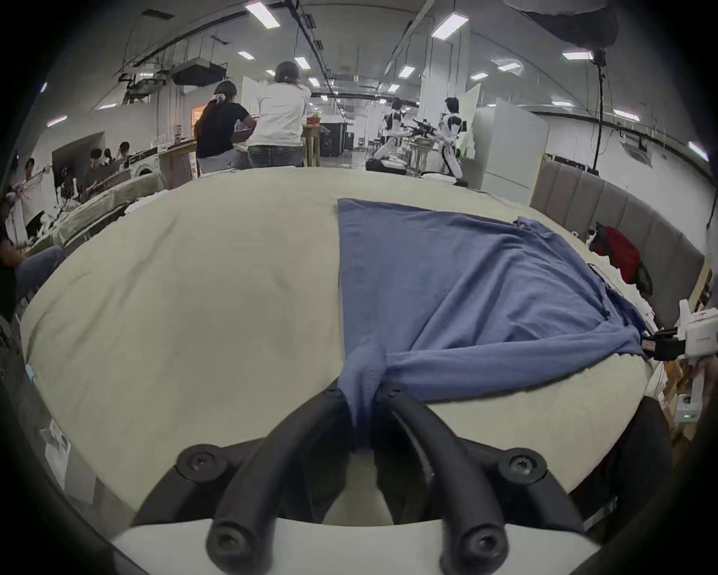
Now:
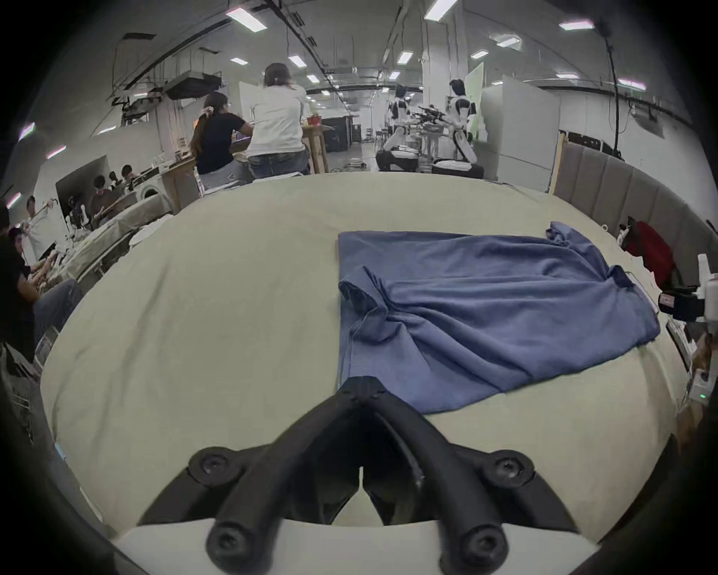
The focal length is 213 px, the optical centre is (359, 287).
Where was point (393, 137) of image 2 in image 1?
[384, 147]
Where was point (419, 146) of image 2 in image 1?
[409, 159]
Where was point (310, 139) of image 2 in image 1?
[307, 138]
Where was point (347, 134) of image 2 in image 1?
[339, 141]
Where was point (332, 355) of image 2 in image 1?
[339, 262]
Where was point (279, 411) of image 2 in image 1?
[294, 293]
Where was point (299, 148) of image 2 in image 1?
[298, 144]
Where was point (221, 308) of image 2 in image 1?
[237, 237]
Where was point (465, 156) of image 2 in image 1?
[451, 171]
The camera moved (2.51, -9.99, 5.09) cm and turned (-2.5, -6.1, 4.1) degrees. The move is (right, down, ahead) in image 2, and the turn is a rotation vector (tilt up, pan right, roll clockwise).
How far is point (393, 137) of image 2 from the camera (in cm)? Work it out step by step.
Same point in image 1: (384, 147)
Lens distortion: too large to triangulate
Depth by eye ≈ 291.7 cm
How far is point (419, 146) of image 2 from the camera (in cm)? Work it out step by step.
Same point in image 1: (409, 159)
Lens distortion: too large to triangulate
Depth by eye ≈ 349.4 cm
